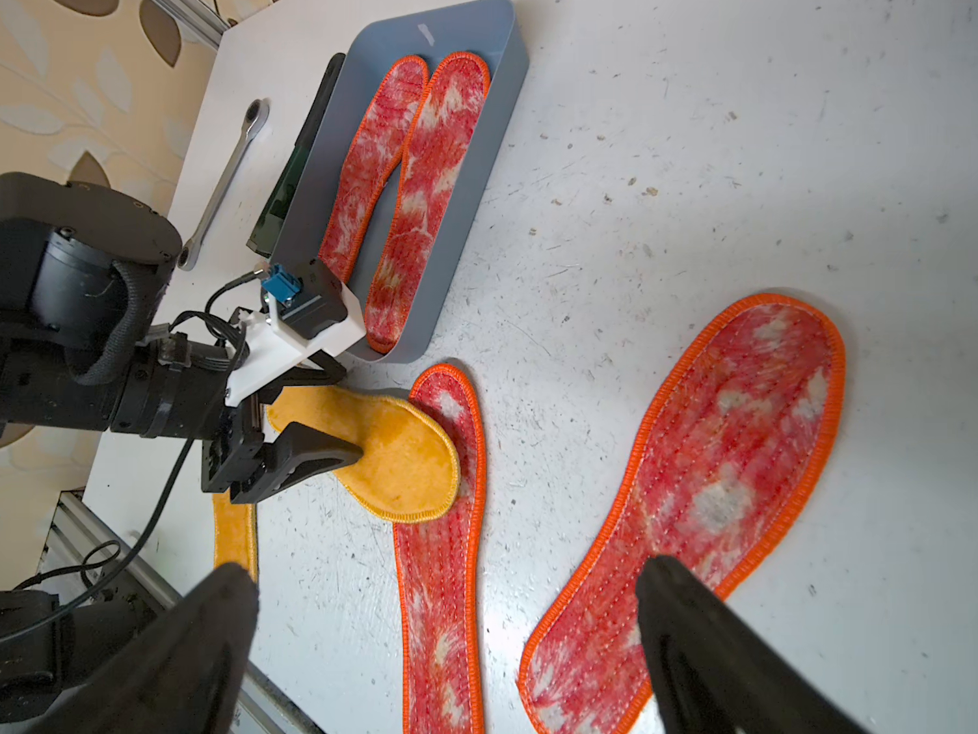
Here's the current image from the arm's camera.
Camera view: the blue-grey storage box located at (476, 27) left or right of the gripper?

Right.

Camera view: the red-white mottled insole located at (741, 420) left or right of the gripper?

Right.

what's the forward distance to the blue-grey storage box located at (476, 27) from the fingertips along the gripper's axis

13.8in.

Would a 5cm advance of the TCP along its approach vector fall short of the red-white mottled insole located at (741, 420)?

Yes.

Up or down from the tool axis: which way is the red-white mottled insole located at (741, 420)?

Down.

